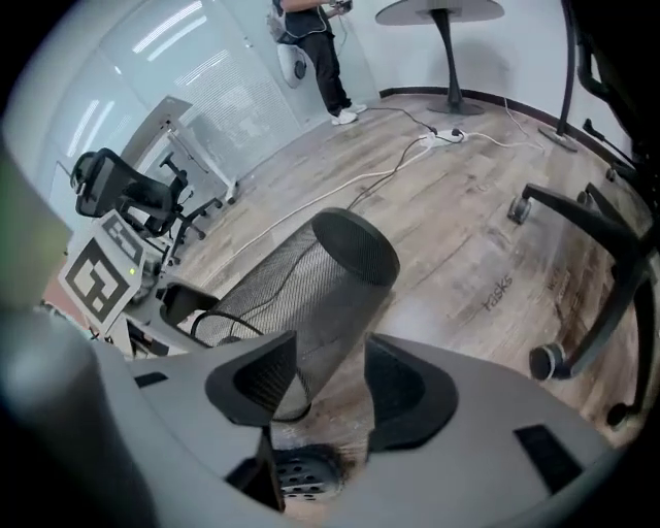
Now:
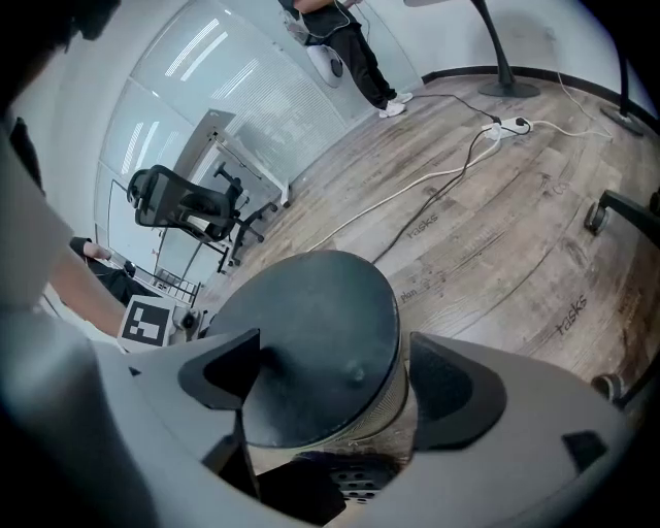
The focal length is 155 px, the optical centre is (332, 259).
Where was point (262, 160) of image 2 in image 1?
[212, 154]
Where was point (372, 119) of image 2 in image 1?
[325, 125]
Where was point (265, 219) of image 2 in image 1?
[209, 215]
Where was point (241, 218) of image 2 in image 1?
[184, 213]
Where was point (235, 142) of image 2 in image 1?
[187, 133]
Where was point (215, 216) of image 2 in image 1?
[156, 208]
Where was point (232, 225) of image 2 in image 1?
[173, 220]
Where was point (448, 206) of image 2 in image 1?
[375, 202]
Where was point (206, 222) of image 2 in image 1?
[147, 214]
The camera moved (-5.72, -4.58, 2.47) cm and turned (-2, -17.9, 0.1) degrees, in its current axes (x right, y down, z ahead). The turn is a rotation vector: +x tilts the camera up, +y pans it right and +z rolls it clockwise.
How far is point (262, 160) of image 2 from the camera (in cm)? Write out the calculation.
Same point in image 1: (212, 154)
Lens distortion: too large to triangulate
Depth by eye ≈ 134.5 cm
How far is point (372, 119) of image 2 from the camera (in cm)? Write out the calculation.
Same point in image 1: (325, 125)
Lens distortion: too large to triangulate
Depth by eye ≈ 114.5 cm
